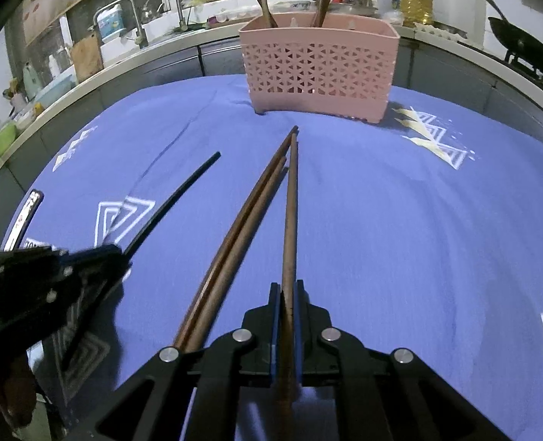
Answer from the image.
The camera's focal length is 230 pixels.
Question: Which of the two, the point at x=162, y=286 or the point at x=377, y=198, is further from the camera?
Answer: The point at x=377, y=198

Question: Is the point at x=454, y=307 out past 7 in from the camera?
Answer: No

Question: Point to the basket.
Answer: x=319, y=75

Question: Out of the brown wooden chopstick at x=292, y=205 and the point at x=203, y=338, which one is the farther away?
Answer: The brown wooden chopstick at x=292, y=205

